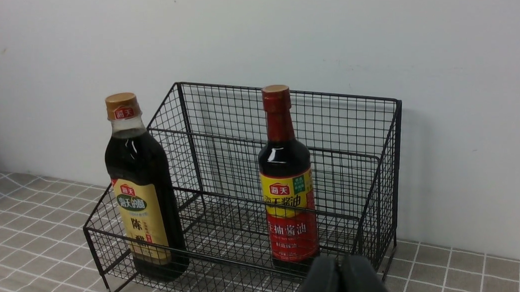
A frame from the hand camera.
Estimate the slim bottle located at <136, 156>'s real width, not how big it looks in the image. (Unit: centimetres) 6.8 cm
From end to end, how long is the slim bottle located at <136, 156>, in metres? 0.253 m
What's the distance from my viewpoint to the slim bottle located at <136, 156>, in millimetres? 531 mm
